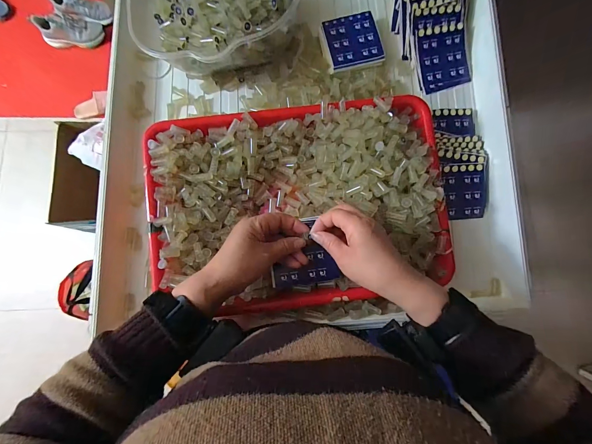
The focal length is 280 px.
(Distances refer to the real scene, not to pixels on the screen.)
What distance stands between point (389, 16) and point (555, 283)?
6.005 ft

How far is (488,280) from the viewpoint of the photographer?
42.3 cm

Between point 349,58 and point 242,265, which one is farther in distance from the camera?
point 349,58

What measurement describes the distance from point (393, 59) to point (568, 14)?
380mm

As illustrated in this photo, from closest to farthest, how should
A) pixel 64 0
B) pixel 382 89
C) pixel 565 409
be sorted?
pixel 565 409 < pixel 382 89 < pixel 64 0

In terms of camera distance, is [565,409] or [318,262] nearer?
[565,409]

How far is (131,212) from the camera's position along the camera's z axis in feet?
1.383

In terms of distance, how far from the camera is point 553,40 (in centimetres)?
55.8

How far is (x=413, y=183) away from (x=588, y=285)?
1.686 m

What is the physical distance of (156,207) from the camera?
372 millimetres

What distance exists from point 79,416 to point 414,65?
1.888ft

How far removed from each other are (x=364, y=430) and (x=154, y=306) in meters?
0.224

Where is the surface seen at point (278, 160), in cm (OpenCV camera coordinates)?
(-2.4, -8.5, 39.5)

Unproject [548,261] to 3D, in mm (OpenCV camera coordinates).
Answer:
(1375, 215, 1552)

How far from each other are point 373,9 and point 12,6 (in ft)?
6.358

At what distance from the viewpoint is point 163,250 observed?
36.1 centimetres

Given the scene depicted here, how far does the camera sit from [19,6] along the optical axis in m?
1.428

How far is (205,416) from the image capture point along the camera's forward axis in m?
0.174

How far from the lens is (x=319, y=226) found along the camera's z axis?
0.345 m

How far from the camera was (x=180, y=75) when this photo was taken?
457mm

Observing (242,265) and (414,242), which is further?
(414,242)

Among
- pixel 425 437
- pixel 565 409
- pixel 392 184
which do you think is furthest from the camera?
pixel 392 184

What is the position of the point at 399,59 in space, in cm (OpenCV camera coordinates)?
(16.0, -25.0, 43.9)
